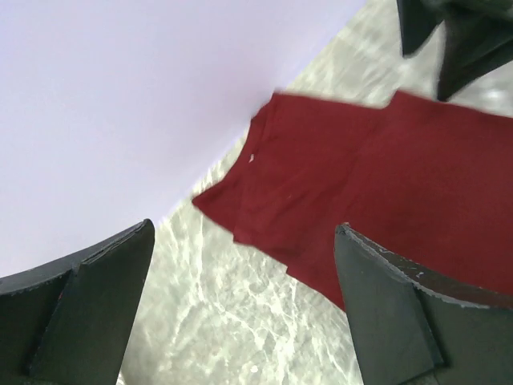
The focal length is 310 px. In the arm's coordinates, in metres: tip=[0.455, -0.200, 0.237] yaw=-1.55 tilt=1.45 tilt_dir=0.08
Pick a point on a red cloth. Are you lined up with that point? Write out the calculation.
Red cloth: at (414, 172)
Spot straight below the gripper: (349, 316)
Error right in the image ≈ 0.096 m
Error up in the image ≈ 0.145 m
Image right, in the arm's axes = (cos(yaw), sin(yaw)) = (cos(-1.55), sin(-1.55)) = (0.021, -1.000)
Image up, in the arm's axes = (-sin(yaw), cos(yaw)) = (1.000, 0.021)
Move = error right · image right + error up · image up = 0.096 · (0.021, -1.000) + 0.145 · (1.000, 0.021) = (0.147, -0.093) m
New position = tip + move = (0.455, -0.200) + (0.147, -0.093) = (0.602, -0.293) m
Length of the move = √(0.147² + (-0.093)²) = 0.174 m
Lined up (within 0.02 m)? 0.174 ≥ 0.02, so no
